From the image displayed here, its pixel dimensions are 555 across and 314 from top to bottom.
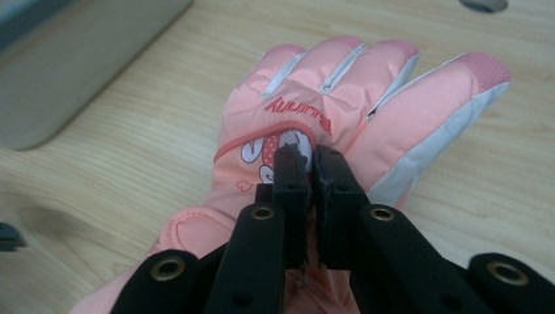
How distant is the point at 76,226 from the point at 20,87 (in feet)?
0.344

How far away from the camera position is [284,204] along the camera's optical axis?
7.8 cm

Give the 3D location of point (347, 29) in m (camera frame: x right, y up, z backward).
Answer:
(0.073, 0.132, -0.294)

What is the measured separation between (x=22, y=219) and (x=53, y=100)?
91mm

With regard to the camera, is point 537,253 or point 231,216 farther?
point 537,253

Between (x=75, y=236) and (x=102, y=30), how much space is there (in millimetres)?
166

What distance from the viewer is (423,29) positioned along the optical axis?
28.8cm

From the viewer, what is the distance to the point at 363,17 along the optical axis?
30.3cm

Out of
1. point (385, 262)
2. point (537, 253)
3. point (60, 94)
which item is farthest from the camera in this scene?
point (60, 94)

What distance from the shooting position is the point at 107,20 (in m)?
0.236

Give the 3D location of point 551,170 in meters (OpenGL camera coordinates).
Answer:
(0.195, -0.010, -0.201)

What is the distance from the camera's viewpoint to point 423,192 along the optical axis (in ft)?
0.645

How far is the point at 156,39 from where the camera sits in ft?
0.977

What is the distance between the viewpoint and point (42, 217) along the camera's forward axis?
0.651ft

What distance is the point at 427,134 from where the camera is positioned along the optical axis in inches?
4.14

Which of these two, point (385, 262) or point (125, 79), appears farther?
point (125, 79)

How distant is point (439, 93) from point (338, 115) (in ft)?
0.131
